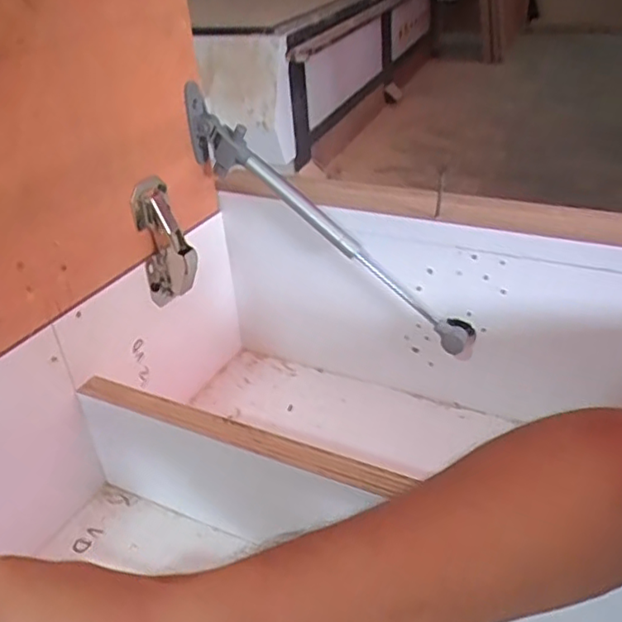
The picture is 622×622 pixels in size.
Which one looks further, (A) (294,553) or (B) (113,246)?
(B) (113,246)

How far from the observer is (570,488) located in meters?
0.266

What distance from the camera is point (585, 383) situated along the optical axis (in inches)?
19.72

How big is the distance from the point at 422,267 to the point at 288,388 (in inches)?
7.40

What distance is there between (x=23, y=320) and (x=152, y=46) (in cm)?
22.5

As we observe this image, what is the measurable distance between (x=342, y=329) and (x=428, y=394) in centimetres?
10.1

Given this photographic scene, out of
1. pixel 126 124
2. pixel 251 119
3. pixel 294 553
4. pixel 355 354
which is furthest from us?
pixel 251 119

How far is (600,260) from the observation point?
0.440 m

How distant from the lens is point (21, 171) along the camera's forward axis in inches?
15.27

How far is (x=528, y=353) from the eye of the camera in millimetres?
511

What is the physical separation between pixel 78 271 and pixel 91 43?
0.511ft

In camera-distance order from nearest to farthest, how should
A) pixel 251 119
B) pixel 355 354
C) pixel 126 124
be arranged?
pixel 126 124 → pixel 355 354 → pixel 251 119

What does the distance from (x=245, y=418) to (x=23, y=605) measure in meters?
0.381

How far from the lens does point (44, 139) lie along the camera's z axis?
0.399m

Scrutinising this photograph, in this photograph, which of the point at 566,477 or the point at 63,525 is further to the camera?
the point at 63,525

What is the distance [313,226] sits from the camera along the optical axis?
20.51 inches

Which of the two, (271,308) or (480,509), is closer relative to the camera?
(480,509)

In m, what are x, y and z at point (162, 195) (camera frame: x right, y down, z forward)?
(-0.120, -0.093, 0.498)

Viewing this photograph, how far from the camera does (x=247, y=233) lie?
57.7cm

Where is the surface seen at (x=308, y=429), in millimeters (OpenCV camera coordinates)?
(-3, 108, 559)

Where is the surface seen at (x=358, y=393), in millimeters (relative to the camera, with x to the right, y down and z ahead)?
(46, 79, 593)

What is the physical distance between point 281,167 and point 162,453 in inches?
78.65

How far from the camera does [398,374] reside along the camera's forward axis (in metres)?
0.584
